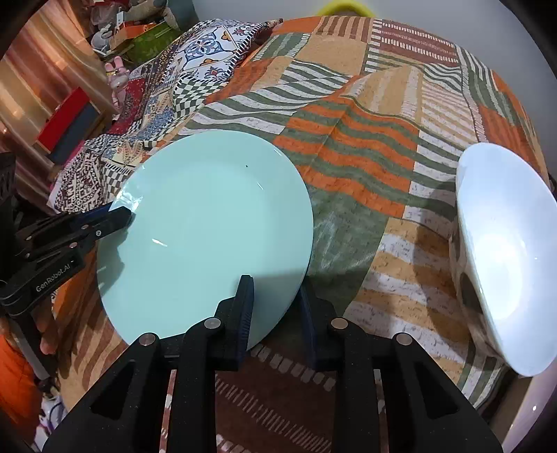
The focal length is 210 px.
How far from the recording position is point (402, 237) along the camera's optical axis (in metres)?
0.113

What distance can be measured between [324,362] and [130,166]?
45.2cm

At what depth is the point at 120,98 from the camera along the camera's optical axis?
511mm

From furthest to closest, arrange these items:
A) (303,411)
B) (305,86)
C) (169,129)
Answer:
(169,129)
(305,86)
(303,411)

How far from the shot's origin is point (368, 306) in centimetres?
10.2

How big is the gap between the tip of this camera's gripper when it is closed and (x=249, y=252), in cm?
2.8

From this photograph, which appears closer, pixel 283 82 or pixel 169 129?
pixel 283 82

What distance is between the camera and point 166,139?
0.212 metres

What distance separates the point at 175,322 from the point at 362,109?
241 mm

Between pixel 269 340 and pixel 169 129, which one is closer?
pixel 269 340

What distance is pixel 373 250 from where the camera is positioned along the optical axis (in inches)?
4.53

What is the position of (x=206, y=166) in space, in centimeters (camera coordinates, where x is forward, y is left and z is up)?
(16.7, 5.5, 5.4)

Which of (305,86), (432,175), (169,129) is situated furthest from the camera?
(169,129)

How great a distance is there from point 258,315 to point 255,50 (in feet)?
1.683

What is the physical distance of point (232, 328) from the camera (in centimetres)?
7.7

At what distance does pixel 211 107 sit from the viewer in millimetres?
221

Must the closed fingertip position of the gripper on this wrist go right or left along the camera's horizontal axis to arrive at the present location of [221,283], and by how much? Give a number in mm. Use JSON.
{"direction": "left", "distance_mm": 33}

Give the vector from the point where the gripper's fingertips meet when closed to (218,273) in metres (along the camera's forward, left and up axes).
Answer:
(0.005, 0.036, 0.010)

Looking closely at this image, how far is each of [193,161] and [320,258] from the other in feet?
0.432

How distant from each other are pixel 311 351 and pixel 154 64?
0.757m

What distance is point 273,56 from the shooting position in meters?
0.302

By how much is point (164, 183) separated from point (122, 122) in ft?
1.995

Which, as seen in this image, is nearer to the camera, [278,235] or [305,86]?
[278,235]

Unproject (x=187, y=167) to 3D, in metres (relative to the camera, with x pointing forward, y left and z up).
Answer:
(0.171, 0.074, 0.055)

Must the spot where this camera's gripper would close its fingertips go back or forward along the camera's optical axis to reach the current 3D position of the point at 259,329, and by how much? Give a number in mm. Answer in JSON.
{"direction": "back", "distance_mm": 22}

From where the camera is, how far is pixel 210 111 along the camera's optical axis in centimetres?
21.7

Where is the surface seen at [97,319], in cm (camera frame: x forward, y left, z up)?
(13.8, 16.2, -8.2)
